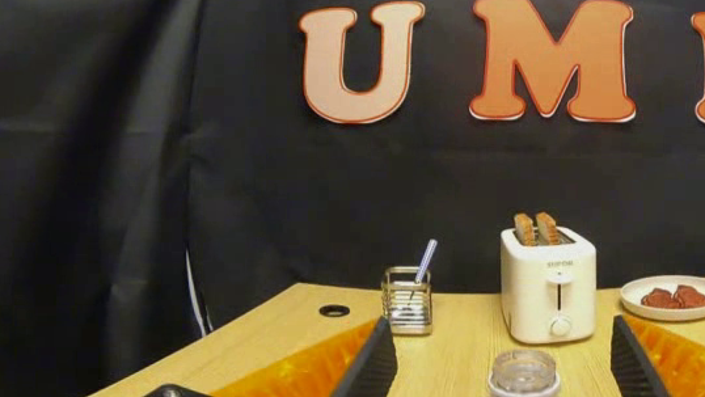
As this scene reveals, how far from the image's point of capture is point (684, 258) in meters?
0.684

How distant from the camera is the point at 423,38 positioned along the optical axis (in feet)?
2.721

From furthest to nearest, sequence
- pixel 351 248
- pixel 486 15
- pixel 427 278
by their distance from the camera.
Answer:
pixel 351 248 → pixel 486 15 → pixel 427 278

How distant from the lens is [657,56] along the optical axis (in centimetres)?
66.7

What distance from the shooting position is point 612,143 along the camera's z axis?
0.711 metres

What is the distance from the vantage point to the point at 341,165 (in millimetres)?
915

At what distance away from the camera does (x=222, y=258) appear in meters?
0.986

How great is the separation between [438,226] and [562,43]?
495 millimetres

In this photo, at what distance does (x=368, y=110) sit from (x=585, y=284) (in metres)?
0.582

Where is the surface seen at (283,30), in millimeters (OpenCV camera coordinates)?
(-191, -439, 955)

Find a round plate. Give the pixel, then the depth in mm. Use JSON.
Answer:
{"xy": [675, 298], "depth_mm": 528}

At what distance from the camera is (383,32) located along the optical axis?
33.82 inches

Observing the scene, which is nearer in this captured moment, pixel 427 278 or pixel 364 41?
pixel 427 278

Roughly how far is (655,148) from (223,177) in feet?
3.097

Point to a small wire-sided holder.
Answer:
[408, 300]

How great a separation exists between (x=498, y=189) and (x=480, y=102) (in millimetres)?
199

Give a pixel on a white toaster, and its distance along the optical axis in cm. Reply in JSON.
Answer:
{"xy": [548, 284], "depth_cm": 49.7}

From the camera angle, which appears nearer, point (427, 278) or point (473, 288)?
point (427, 278)

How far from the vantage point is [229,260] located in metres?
0.984

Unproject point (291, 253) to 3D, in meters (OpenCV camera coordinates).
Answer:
(-0.147, 0.145, 0.992)
